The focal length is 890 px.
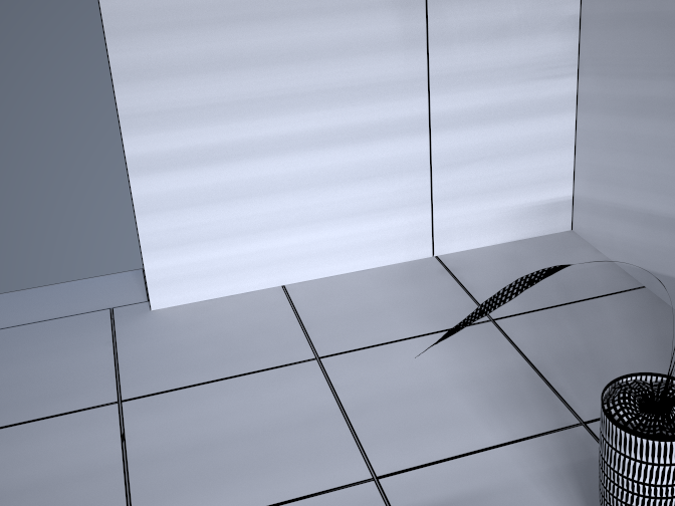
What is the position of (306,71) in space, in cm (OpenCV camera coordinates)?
(-10, -61, 298)

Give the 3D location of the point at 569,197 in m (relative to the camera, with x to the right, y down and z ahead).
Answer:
(0.93, -0.22, 3.48)

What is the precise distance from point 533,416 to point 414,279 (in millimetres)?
899

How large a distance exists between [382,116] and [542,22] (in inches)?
27.0

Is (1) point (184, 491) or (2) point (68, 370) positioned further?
(2) point (68, 370)

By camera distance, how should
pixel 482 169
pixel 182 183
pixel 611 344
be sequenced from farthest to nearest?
pixel 482 169 → pixel 182 183 → pixel 611 344

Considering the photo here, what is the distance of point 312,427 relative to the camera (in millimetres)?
2523

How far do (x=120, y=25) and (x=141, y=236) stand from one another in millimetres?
716

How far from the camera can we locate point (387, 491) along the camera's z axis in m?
2.26

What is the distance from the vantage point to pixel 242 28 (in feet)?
9.41

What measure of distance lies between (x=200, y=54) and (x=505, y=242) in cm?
140

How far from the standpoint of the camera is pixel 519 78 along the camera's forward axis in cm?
321

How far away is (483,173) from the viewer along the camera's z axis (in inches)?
131

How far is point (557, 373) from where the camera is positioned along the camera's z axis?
8.71 ft

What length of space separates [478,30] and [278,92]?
75cm

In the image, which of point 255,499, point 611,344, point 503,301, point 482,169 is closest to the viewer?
point 503,301

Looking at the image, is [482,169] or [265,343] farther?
[482,169]

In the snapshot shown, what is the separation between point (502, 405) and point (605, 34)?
1.38 metres

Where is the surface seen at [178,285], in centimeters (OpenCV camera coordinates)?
(-56, 11, 318)

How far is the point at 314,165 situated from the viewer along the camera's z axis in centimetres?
313

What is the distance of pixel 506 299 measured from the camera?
166cm

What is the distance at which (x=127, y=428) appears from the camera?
8.50 ft

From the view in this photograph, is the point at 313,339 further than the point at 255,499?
Yes
